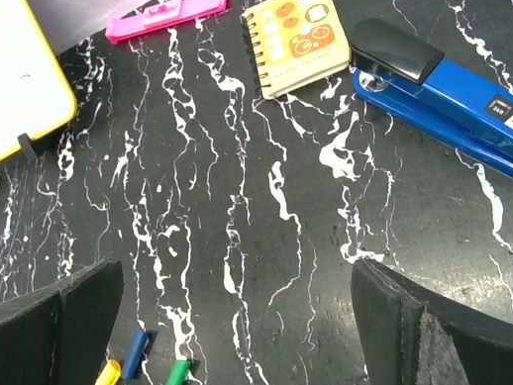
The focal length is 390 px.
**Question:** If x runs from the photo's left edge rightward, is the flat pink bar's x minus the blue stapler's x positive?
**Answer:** no

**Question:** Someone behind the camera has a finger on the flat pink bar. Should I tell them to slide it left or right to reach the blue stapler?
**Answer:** right

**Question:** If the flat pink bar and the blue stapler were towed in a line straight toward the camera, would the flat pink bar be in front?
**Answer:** no

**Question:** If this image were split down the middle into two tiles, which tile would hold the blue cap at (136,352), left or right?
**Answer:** left

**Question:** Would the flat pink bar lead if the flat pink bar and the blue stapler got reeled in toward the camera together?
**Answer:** no

